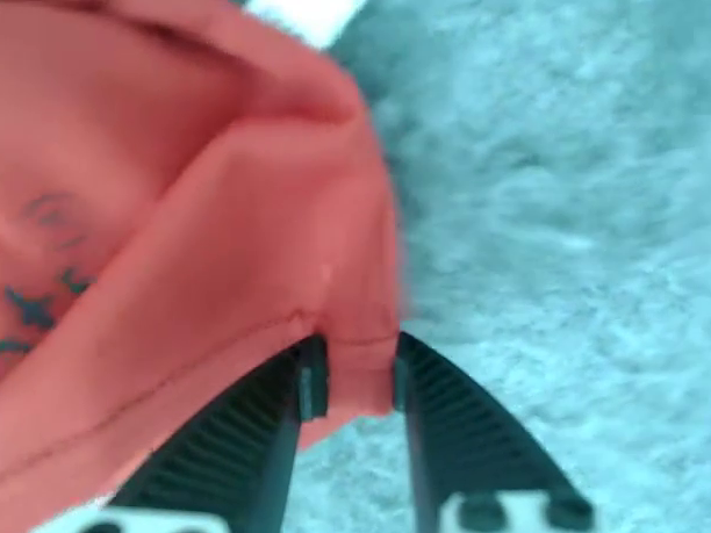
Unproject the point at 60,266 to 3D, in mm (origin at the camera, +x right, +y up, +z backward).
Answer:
(-67, 0, -119)

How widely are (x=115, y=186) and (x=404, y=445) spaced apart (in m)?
0.11

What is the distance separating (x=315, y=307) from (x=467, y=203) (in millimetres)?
45

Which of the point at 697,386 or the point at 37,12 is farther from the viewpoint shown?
the point at 697,386

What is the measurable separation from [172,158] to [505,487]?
0.291 ft

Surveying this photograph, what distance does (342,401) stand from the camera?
0.432ft

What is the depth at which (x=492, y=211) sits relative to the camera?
0.412ft

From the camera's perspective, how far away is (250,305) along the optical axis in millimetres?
128

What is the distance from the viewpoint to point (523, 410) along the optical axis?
0.15 meters

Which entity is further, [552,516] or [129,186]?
[129,186]

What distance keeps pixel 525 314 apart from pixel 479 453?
5.7 centimetres

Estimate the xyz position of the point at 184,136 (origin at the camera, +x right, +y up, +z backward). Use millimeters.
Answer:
(-35, 27, -109)

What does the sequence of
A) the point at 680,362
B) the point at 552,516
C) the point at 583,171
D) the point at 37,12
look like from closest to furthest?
the point at 552,516
the point at 37,12
the point at 583,171
the point at 680,362

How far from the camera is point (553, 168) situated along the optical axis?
0.12 metres

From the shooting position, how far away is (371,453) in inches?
6.24

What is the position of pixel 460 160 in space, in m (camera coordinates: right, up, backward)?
(0.024, 0.024, -0.120)

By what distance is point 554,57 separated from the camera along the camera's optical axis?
11.1 cm

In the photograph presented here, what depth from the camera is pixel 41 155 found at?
0.11 m

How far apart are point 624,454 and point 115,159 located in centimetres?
16.2

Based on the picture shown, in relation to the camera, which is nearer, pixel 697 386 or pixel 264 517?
pixel 264 517

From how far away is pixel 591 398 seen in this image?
0.494 feet

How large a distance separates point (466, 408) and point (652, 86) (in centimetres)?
8.0

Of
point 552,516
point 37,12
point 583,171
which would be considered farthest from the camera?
point 583,171
